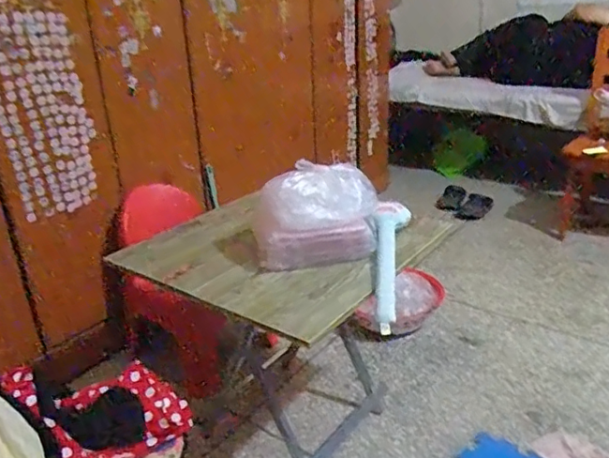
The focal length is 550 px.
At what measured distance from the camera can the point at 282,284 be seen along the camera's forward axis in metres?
1.123

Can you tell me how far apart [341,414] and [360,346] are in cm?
27.5

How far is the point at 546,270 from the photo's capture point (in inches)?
96.45

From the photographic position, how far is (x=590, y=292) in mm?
2053

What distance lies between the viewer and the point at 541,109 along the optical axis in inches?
95.59

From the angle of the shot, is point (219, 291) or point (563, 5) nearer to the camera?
point (219, 291)

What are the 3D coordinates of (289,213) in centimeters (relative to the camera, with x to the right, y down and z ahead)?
(-3.0, -3.2, 113.5)

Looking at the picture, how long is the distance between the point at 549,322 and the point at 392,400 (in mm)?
707

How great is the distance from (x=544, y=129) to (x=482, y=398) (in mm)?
1459

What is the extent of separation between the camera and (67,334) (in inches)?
40.65

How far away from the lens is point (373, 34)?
2.264 metres

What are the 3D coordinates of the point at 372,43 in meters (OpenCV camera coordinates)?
(0.278, -0.758, 2.254)

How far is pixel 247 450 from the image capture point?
1.395 meters

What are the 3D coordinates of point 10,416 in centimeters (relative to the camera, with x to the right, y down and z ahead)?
(-42.1, 26.8, 78.8)

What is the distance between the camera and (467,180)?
2.702m

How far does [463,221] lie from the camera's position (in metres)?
2.616

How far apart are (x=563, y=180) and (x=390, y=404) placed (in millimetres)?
1544

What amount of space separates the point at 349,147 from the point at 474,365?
1180 mm

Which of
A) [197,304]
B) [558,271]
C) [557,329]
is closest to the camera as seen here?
[197,304]

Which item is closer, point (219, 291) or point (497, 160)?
point (219, 291)

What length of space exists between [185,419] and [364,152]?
5.848 ft

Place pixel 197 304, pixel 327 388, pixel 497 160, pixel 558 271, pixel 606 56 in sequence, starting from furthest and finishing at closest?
pixel 497 160 > pixel 558 271 > pixel 606 56 > pixel 327 388 > pixel 197 304
